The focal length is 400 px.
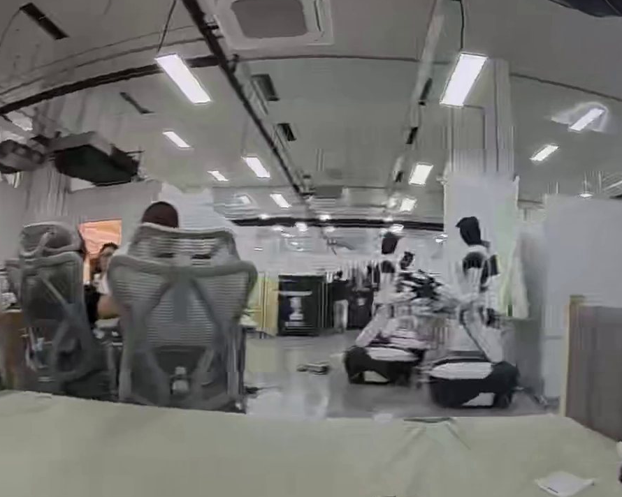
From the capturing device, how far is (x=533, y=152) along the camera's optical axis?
20.802 feet

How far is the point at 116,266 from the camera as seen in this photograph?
3.958 ft

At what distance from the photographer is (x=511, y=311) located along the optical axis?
3250 millimetres

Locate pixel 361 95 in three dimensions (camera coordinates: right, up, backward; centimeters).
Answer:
(77.2, 268.8, -670.5)

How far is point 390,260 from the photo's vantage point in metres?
3.937

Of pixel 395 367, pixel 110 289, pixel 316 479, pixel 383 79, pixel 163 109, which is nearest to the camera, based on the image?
pixel 316 479

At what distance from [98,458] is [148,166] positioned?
7404mm

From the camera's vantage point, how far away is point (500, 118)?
566.6 cm

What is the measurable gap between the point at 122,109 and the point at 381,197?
5.364 meters

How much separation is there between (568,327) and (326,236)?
6.712 meters

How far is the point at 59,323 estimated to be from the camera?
159.8cm

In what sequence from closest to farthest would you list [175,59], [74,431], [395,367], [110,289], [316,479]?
[316,479], [74,431], [110,289], [395,367], [175,59]

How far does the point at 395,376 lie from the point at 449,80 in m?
3.394

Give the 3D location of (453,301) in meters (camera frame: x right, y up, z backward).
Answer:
(1.104, -0.398, -2.944)

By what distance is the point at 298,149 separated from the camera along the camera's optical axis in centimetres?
813.5

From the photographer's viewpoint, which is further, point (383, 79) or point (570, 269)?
point (383, 79)

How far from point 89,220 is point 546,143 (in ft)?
27.302

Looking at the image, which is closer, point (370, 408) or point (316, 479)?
point (316, 479)

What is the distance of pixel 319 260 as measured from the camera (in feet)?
24.203

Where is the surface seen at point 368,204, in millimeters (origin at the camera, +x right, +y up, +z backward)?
(1128, 902, -7955)

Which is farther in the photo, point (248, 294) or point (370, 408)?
point (370, 408)

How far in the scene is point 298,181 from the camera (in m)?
8.183

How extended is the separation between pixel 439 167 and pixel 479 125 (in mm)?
1348
